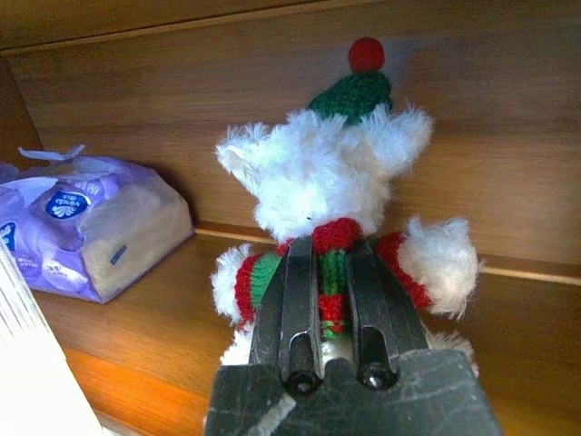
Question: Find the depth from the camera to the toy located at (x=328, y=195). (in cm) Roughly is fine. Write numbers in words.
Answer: eleven centimetres

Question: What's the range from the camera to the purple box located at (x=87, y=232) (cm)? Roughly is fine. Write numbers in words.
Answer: thirty-one centimetres

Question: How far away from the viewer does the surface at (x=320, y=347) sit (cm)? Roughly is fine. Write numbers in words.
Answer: eight centimetres

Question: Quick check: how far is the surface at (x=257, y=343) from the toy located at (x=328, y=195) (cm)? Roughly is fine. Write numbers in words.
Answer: five centimetres

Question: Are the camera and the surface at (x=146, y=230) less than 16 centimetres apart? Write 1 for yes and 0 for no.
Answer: 0

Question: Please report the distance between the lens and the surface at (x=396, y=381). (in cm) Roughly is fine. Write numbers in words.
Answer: six centimetres

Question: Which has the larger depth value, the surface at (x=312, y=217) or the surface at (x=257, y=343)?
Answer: the surface at (x=312, y=217)

